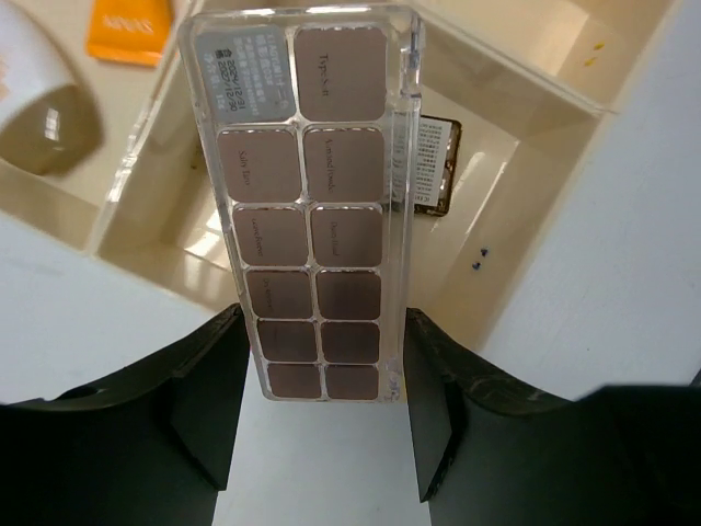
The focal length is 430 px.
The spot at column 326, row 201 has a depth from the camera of 5 inches.
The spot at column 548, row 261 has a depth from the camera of 10 inches.
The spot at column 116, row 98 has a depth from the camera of 9 inches.
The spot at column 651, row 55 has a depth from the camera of 6 inches.
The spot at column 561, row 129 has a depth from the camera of 8 inches.
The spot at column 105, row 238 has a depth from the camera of 7 inches.
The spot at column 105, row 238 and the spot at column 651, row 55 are 9 inches apart.
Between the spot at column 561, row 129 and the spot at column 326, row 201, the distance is 6 inches.
